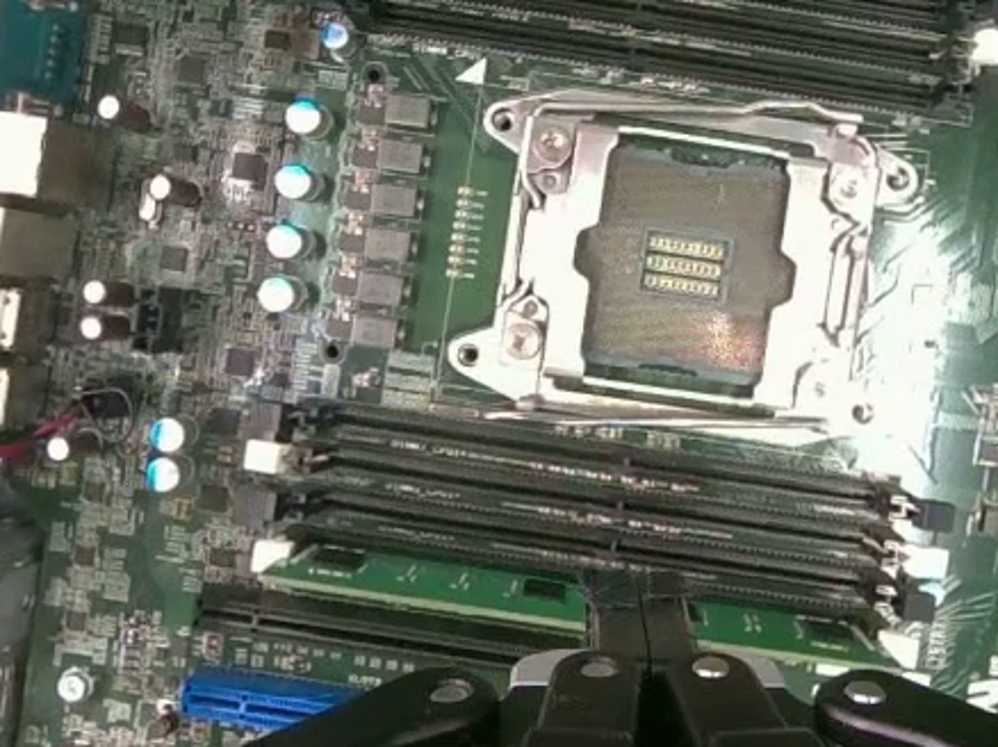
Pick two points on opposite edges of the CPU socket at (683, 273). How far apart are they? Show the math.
Actual size ≈ 7.4 cm
Opposite edges: (673, 420), (696, 106)
Size in the image = √((696 − 673)² + (420 − 106)²) = 315 px
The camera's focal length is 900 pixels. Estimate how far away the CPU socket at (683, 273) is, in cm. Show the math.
Distance from the camera = focal length × actual size / size in the image = 900 × 7.4 / 315 = 21.1 cm
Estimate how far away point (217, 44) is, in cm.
21.4
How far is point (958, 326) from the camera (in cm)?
21.4
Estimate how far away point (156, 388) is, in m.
0.214
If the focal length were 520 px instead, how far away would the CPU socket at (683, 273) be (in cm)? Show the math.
Distance from the camera = focal length × actual size / size in the image = 520 × 7.4 / 315 = 12.2 cm
